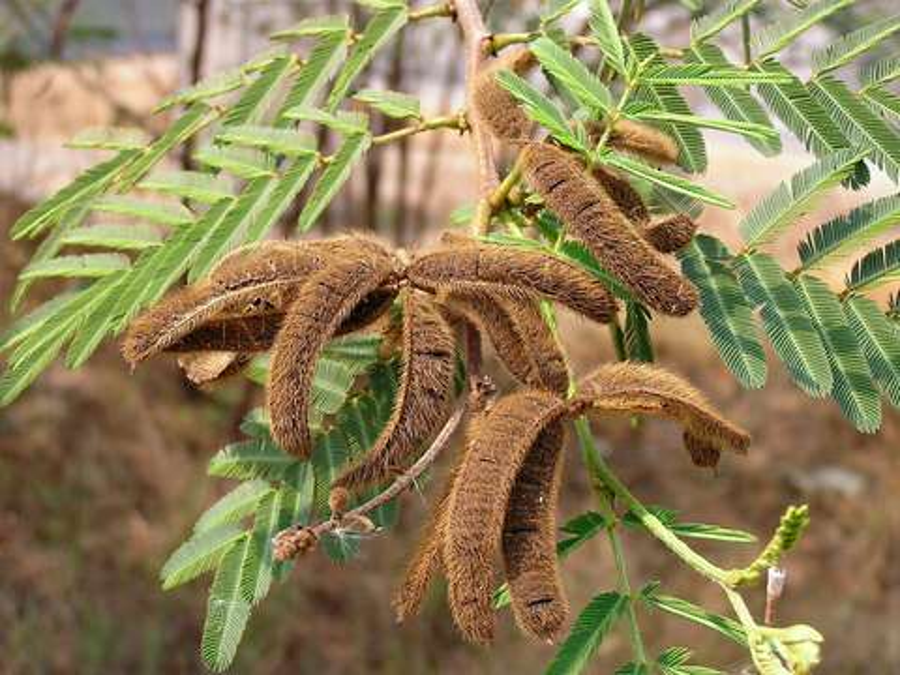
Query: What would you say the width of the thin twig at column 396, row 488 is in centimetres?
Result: 0.3 centimetres
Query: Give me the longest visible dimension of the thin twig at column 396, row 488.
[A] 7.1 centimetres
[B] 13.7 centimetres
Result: A
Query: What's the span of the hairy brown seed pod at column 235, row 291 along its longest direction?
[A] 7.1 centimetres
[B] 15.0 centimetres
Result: A
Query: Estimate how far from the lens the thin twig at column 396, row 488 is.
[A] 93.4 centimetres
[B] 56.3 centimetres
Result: B
